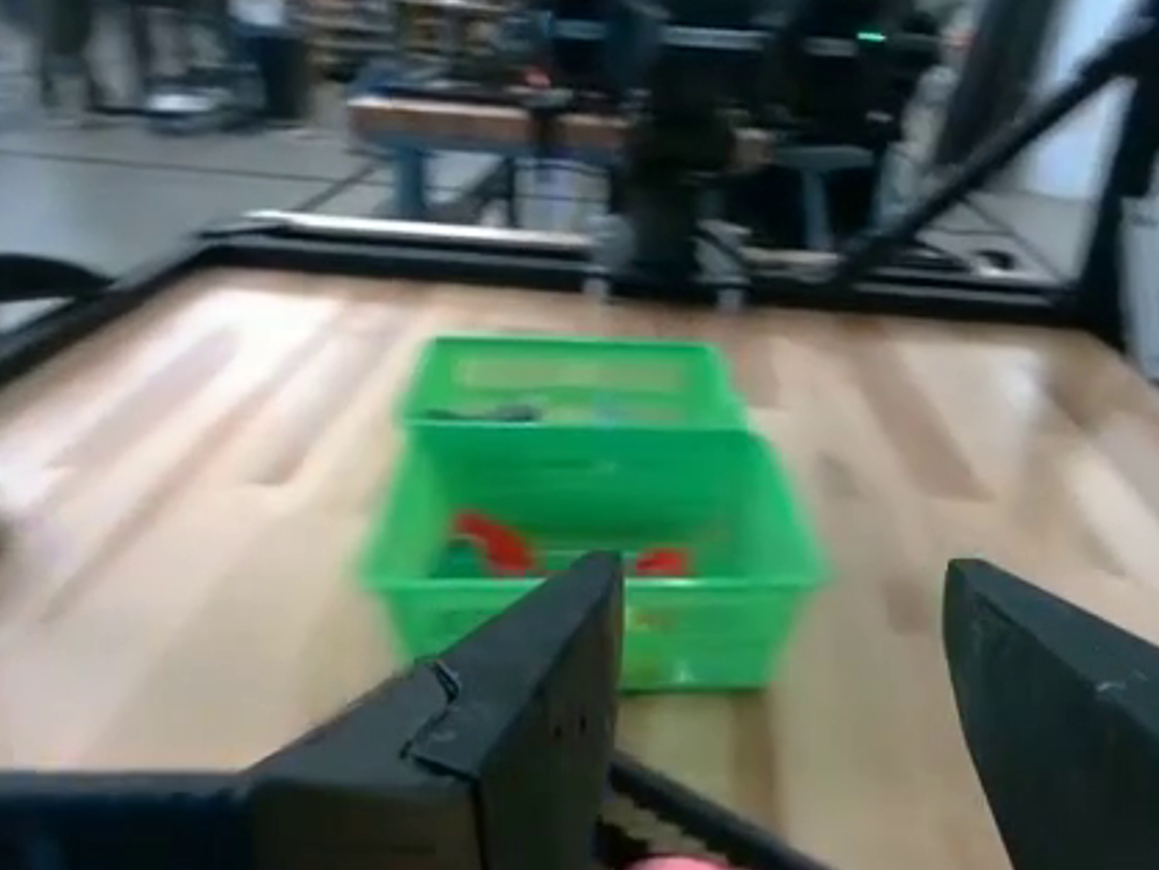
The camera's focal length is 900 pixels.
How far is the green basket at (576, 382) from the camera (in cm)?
44.7
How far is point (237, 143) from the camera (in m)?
3.880
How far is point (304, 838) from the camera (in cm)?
3.8
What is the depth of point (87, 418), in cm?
47.9
